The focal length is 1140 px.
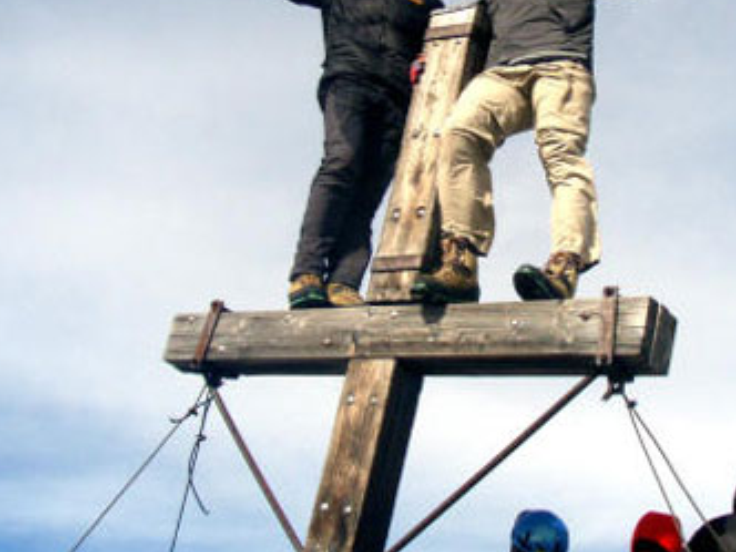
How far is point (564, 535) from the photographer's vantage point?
16.5ft

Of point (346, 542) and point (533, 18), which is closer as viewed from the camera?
point (346, 542)

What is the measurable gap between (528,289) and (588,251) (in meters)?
0.48

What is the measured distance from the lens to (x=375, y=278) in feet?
19.2

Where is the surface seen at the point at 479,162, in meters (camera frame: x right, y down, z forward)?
(0.58, -0.59, 5.90)

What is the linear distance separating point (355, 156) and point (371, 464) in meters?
2.12

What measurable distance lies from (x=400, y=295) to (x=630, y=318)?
4.42 ft

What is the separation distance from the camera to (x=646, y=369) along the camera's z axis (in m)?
4.77

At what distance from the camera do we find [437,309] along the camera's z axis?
17.8ft

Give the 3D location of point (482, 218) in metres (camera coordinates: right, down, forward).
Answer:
(0.59, -0.29, 5.84)

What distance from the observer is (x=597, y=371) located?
15.9ft

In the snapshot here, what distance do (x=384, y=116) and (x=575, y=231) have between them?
1773mm

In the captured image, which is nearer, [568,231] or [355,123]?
[568,231]

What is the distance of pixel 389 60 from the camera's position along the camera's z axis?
6.83 m

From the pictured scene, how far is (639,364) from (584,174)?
127 cm

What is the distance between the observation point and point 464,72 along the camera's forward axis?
6.36 metres

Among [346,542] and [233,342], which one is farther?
[233,342]

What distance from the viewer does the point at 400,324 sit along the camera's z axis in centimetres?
551

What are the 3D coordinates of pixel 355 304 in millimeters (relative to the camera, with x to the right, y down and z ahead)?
(-62, 149, 6004)

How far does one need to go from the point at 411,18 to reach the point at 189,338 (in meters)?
2.40

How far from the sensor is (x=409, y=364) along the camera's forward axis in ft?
17.9
